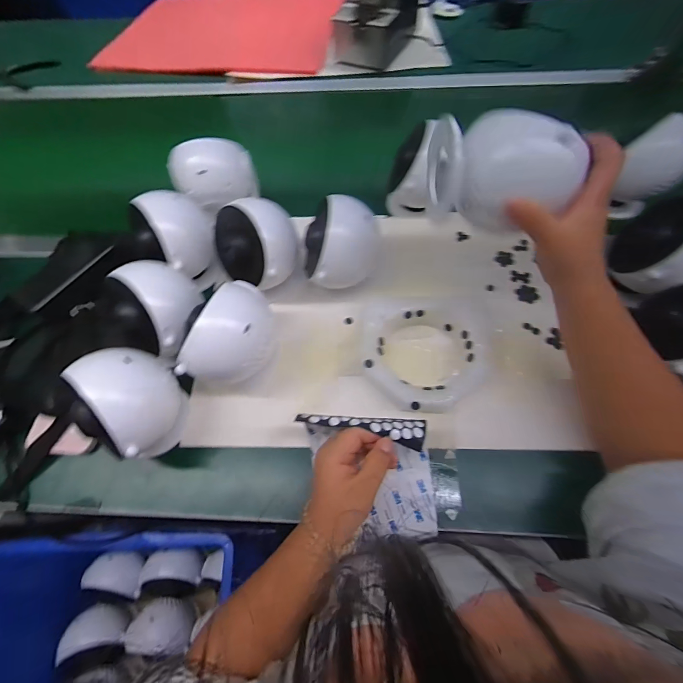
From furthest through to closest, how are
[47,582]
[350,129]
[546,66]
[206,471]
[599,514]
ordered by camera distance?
[350,129] > [546,66] > [47,582] > [206,471] > [599,514]

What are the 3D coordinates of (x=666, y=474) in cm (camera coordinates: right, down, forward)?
(24.4, 10.0, 25.3)

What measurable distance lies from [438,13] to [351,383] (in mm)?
958

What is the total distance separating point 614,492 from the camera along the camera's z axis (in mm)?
277

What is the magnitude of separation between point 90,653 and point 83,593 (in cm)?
9.5

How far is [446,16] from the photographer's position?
0.798 metres

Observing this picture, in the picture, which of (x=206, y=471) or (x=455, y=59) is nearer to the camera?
(x=206, y=471)

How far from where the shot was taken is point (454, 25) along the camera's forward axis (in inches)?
30.66

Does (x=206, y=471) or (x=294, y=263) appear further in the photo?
(x=294, y=263)

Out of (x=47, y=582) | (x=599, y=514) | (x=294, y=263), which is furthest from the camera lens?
(x=47, y=582)

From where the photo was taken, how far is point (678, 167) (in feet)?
1.425

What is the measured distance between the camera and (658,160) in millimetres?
457

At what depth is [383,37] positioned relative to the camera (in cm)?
69.3

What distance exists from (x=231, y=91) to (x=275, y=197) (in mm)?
385

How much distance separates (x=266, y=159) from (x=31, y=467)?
1018 mm

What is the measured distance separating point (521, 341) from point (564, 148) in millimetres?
218

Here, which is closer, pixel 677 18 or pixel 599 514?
pixel 599 514

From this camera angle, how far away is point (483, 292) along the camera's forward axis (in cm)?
45.3

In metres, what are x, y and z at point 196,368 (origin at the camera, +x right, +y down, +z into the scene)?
(-0.146, 0.027, 0.340)

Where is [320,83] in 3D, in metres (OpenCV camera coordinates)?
(-0.044, -0.550, 0.716)

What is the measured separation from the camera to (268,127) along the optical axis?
103.1cm

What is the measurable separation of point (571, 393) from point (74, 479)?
55.6 cm

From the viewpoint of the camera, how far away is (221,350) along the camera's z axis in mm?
328
